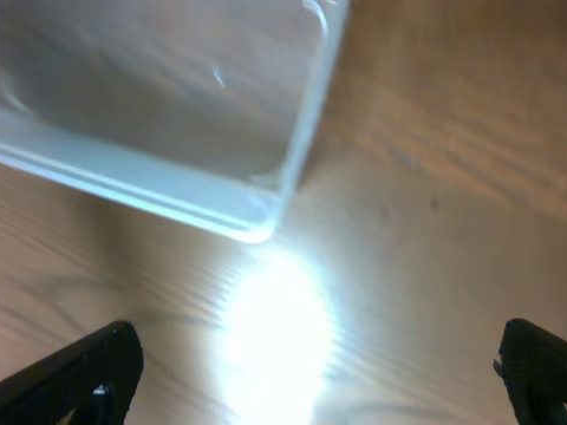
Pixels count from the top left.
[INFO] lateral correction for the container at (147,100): left
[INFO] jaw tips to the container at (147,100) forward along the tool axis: 25.8 centimetres
